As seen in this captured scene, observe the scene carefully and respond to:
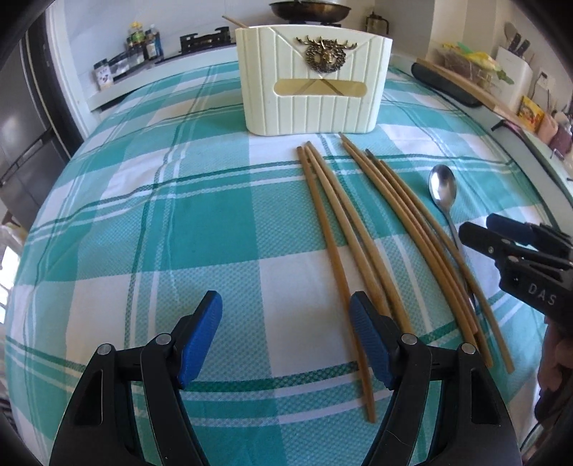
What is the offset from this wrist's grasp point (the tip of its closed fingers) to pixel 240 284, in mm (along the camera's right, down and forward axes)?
(-27, -6, 2)

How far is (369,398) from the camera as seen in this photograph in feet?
0.298

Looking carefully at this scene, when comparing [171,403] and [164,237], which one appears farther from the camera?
[164,237]

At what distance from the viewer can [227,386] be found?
0.321 feet

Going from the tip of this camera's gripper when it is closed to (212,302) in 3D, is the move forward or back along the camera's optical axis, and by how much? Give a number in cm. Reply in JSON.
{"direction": "back", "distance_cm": 2.6}

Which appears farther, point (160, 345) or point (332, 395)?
point (332, 395)

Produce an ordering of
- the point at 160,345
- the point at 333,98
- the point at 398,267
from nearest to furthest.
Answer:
the point at 160,345 → the point at 398,267 → the point at 333,98

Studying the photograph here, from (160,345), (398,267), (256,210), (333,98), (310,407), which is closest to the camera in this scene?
(160,345)

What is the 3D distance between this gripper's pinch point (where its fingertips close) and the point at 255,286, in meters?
0.018

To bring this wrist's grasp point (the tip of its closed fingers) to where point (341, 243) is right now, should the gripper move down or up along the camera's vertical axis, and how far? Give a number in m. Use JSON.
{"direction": "up", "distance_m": 0.031}

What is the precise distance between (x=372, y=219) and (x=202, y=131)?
22.2 centimetres

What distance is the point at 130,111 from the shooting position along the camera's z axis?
0.338 metres

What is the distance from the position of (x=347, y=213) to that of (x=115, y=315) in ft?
0.613

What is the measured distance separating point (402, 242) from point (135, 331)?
19.6 cm

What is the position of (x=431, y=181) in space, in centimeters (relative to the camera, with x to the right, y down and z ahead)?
(13.5, -5.1, 16.6)

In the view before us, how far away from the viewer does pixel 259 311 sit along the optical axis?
123 millimetres

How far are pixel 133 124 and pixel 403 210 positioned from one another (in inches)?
16.88

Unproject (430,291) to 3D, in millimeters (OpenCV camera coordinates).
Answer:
(98, 37, 122)

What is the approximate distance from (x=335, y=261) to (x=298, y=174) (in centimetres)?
8.8

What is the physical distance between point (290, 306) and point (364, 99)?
212 millimetres

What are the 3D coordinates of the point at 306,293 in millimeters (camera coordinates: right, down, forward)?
(13, 33, 129)

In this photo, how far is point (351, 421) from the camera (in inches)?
3.30

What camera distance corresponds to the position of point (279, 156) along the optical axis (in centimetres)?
20.2

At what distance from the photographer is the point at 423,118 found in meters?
0.275

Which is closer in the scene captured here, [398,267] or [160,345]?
[160,345]

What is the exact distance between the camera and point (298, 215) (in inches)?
6.35

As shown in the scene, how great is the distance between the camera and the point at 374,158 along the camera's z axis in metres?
0.196
